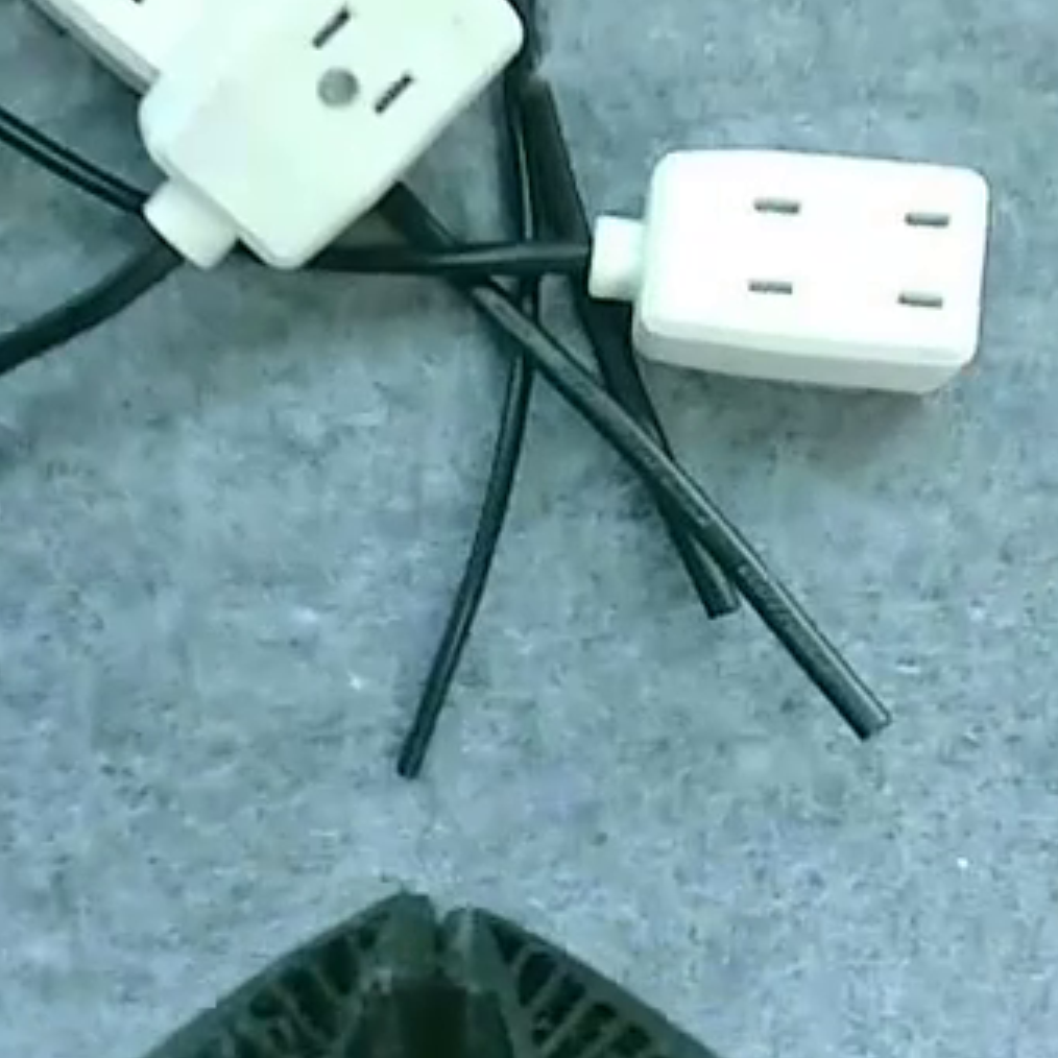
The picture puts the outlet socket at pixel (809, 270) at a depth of twenty-one centimetres.
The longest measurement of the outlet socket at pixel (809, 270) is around six centimetres.
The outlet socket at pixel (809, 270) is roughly three centimetres across.
